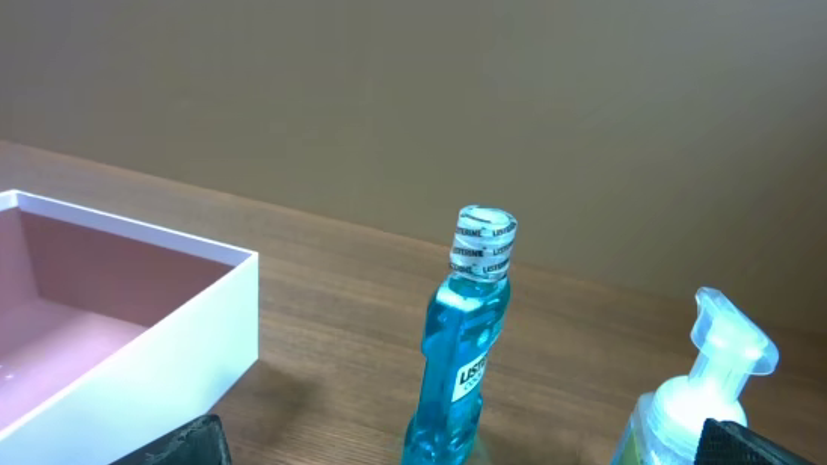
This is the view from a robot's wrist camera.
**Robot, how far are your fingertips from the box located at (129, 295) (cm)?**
approximately 38.0 centimetres

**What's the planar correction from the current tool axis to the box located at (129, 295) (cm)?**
left 26.5 centimetres and down 10.6 centimetres

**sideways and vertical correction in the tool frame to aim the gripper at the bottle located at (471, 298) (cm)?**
left 0.3 centimetres and down 5.0 centimetres

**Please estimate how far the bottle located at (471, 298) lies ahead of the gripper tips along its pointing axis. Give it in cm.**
approximately 14.9 centimetres

